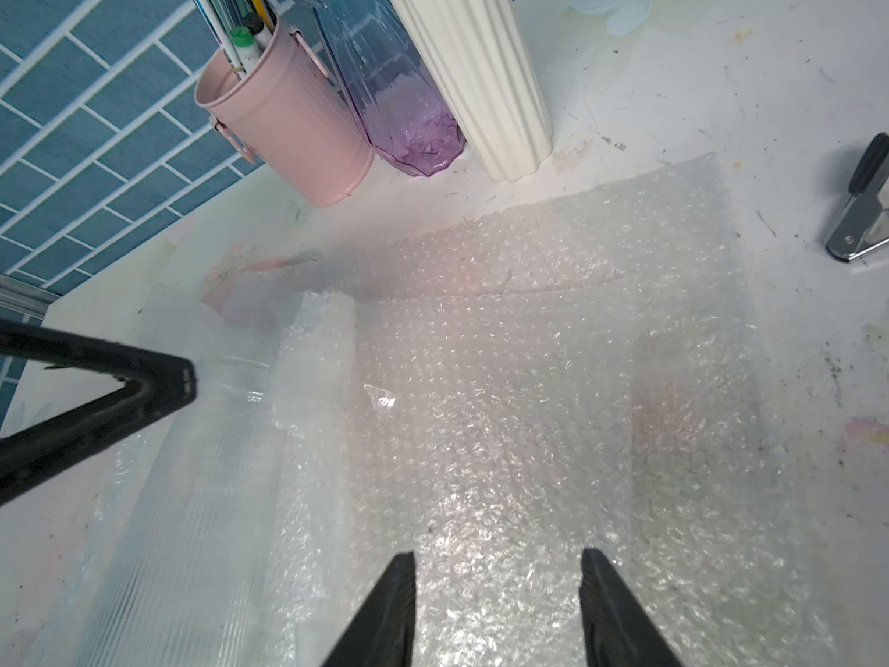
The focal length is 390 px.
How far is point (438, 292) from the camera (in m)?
0.294
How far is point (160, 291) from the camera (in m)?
0.484
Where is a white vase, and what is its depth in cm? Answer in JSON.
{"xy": [456, 16], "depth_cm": 20.6}
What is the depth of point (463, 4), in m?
0.203
